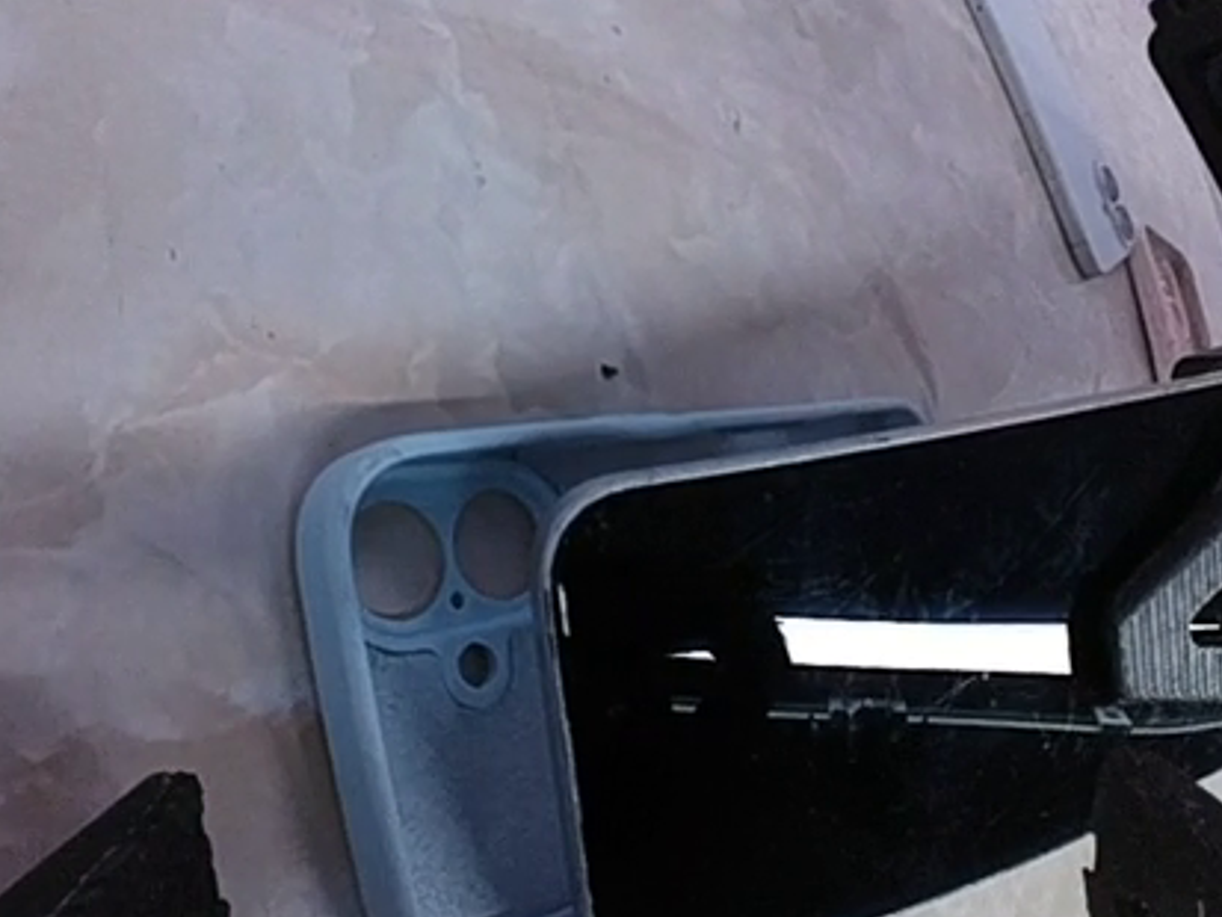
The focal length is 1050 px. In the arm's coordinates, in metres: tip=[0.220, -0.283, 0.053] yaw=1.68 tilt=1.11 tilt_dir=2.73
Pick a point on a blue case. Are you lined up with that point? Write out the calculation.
Blue case: at (442, 746)
Spot straight below the gripper: (402, 818)
Offset right in the image: about 0.006 m
Offset up in the image: about 0.009 m
Image right, in the arm's axes = (cos(yaw), sin(yaw)) = (cos(1.68), sin(1.68)) = (-0.109, 0.994)
Image up, in the arm's axes = (-sin(yaw), cos(yaw)) = (-0.994, -0.109)
Move = offset right * image right + offset up * image up = 0.006 * (-0.109, 0.994) + 0.009 * (-0.994, -0.109) = (-0.010, 0.005) m
Target = tip + move = (0.220, -0.283) + (-0.010, 0.005) = (0.210, -0.278) m
Length of the move = sqrt((-0.010)^2 + 0.005^2) = 0.011 m
Lined up (within 0.02 m)? 0.011 < 0.02, so yes
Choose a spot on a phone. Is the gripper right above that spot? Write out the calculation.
Phone: at (785, 788)
Spot straight below the gripper: (402, 818)
Offset right in the image: about 0.035 m
Offset up in the image: about 0.003 m
Image right, in the arm's axes = (cos(yaw), sin(yaw)) = (cos(1.68), sin(1.68)) = (-0.109, 0.994)
Image up, in the arm's axes = (-sin(yaw), cos(yaw)) = (-0.994, -0.109)
Move = offset right * image right + offset up * image up = 0.035 * (-0.109, 0.994) + 0.003 * (-0.994, -0.109) = (-0.007, 0.034) m
Target = tip + move = (0.220, -0.283) + (-0.007, 0.034) = (0.213, -0.249) m
Length of the move = sqrt((-0.007)^2 + 0.034^2) = 0.035 m
Lined up (within 0.02 m)? 0.035 >= 0.02, so no
